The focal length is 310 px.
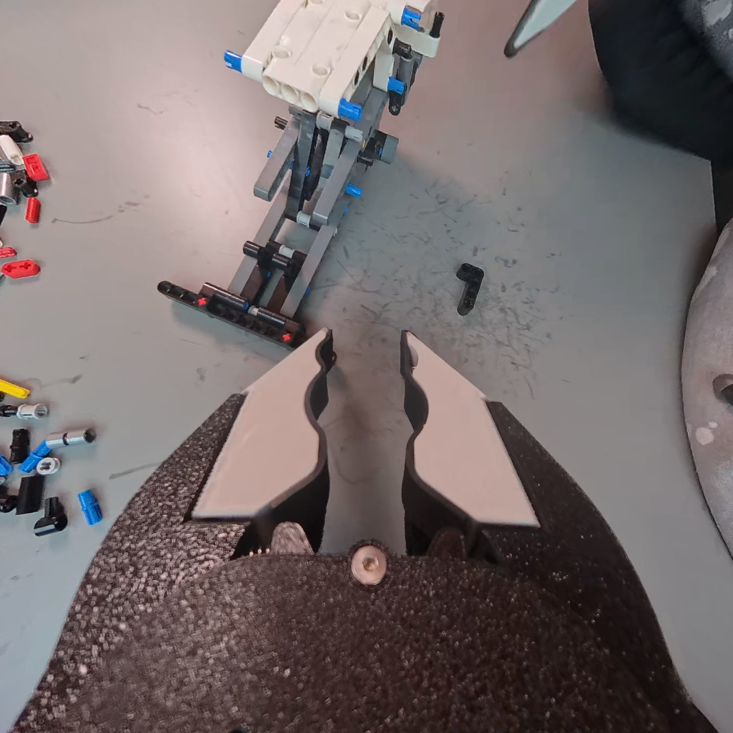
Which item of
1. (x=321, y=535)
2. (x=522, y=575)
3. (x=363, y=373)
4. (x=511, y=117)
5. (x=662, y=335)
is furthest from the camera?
(x=511, y=117)

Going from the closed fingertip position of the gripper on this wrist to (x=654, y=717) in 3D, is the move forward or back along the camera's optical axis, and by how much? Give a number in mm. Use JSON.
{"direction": "back", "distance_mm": 115}

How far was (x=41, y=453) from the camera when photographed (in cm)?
14.4

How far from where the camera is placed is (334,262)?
19.3 centimetres

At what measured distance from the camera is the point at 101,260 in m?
0.177

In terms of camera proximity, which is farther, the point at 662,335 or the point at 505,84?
the point at 505,84

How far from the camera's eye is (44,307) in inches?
6.54

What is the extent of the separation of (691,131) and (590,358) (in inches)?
8.40

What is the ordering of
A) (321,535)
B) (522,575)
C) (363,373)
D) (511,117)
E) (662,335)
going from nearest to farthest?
(522,575) → (321,535) → (363,373) → (662,335) → (511,117)

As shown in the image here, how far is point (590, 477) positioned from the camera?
172mm

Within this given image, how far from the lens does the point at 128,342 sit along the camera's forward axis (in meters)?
0.166

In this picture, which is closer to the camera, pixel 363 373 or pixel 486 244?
pixel 363 373

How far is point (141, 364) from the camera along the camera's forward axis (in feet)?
0.538

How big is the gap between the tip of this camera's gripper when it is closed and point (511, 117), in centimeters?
23.3

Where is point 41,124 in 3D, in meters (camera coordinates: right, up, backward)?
(-0.207, 0.154, -0.196)

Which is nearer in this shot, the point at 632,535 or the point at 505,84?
the point at 632,535

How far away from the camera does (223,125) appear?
0.695 ft

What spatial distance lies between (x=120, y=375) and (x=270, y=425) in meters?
0.129

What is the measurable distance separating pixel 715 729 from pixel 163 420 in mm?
291

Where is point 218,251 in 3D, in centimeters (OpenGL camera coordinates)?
(-9.0, 7.0, -18.6)

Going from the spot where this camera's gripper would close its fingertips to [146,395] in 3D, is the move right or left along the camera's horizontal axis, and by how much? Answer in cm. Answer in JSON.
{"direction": "left", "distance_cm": 11.4}

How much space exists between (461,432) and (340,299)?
0.126 metres

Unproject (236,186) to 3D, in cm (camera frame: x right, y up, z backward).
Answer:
(-8.4, 11.7, -20.0)

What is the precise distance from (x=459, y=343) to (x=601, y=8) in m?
0.273

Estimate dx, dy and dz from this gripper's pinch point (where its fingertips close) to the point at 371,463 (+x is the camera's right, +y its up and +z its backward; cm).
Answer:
(0.3, -6.6, -1.0)

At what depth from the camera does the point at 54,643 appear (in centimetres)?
13.0

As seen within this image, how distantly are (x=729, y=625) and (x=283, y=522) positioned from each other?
24.5 centimetres
